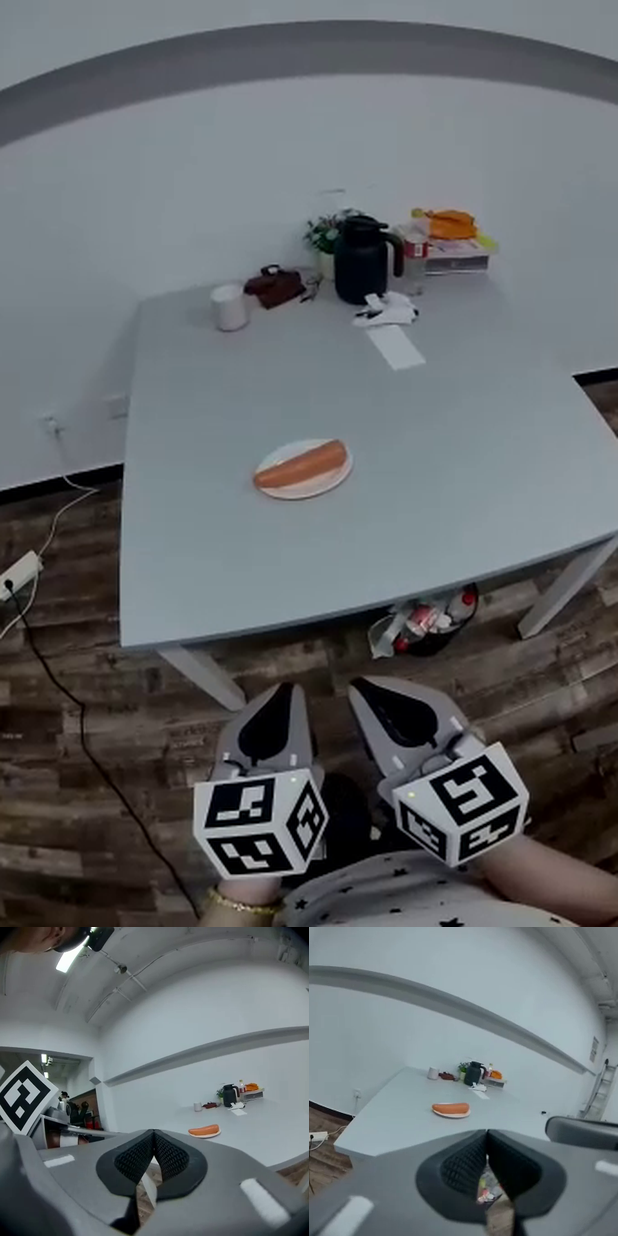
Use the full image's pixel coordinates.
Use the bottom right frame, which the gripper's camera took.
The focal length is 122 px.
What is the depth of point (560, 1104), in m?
2.208
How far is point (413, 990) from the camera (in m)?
0.904
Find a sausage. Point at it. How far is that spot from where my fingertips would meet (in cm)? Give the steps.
Where the fingertips would meet: at (491, 1125), depth ≈ 11.0 cm
Sausage: at (450, 1109), depth ≈ 48.7 cm
Forward = object depth - fingertip depth = 48.7 - 11.0 = 37.7 cm
Right of the fingertips ≈ -14.2 cm
Down from the fingertips ≈ 11.4 cm
Distance = √(forward² + right² + down²) = √(37.7² + (-14.2)² + 11.4²) = 41.9 cm
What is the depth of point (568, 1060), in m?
2.022
